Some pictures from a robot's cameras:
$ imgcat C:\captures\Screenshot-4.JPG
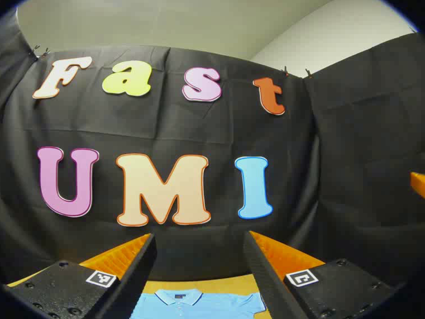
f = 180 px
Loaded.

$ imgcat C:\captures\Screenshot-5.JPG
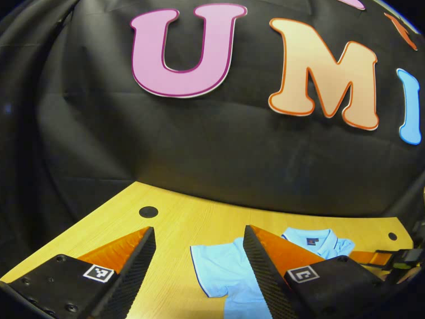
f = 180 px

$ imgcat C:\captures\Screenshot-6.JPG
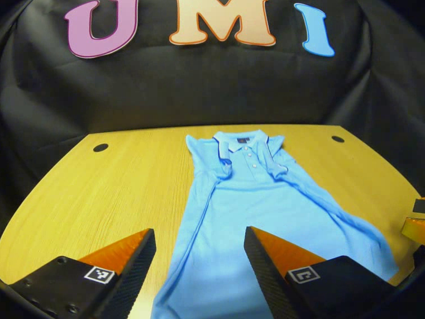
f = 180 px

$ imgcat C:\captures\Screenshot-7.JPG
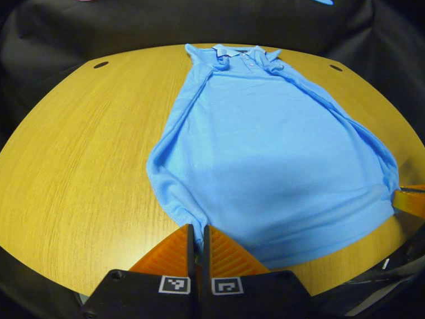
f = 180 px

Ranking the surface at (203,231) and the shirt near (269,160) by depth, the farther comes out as the shirt near (269,160).
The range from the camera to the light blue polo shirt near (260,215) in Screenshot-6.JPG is 27.2cm.
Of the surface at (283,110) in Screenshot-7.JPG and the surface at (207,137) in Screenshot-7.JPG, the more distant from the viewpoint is the surface at (283,110) in Screenshot-7.JPG.
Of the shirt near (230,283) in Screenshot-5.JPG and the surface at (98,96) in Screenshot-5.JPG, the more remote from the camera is the surface at (98,96) in Screenshot-5.JPG.
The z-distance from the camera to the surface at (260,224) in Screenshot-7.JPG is 14.3cm.
